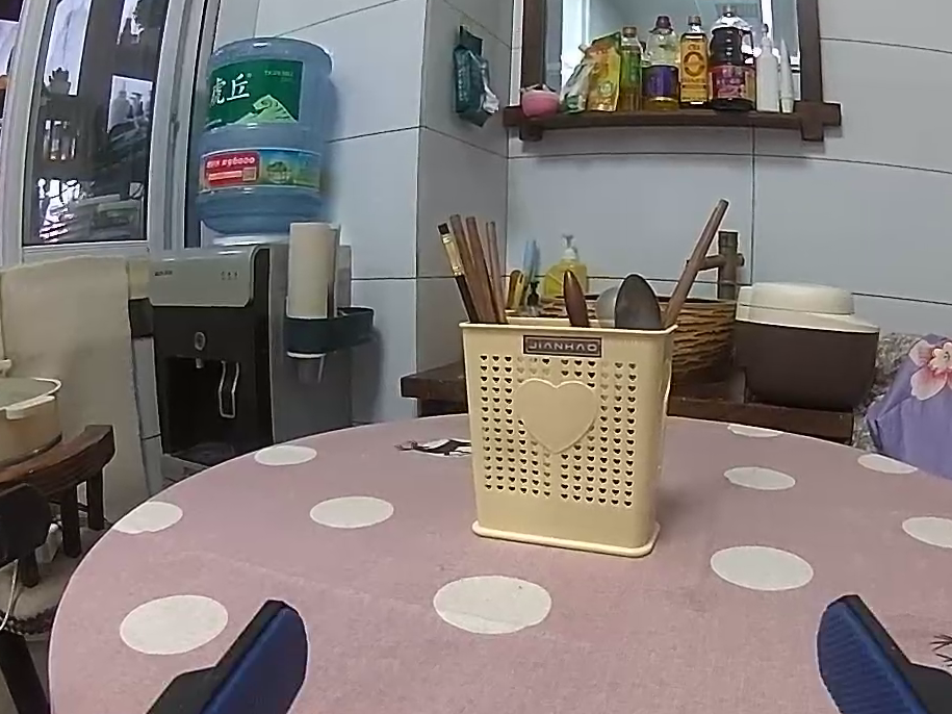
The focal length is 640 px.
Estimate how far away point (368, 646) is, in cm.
31.4
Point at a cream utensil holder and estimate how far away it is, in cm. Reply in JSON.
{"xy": [563, 404], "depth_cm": 42.4}
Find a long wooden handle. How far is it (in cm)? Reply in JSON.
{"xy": [691, 273], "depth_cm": 45.2}
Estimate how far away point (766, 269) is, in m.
1.347
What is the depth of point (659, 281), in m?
1.434
